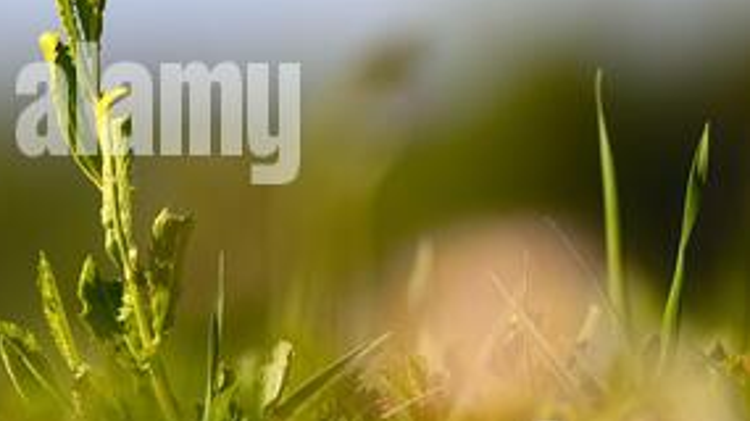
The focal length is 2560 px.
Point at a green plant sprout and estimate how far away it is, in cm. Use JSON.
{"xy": [132, 272], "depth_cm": 55.8}
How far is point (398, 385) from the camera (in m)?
0.568
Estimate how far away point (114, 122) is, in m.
0.558
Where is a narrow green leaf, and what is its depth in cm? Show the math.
Position in the image: (611, 214)
Endpoints: (598, 69), (625, 327)
Size in pixels = sqrt((625 - 598)^2 + (327 - 69)^2) = 259 px
Real size ≈ 5.7 cm
Distance = focal length * real size / size in pixels = 2560 * 5.7 / 259 = 56.3 cm
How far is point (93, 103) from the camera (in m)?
0.566
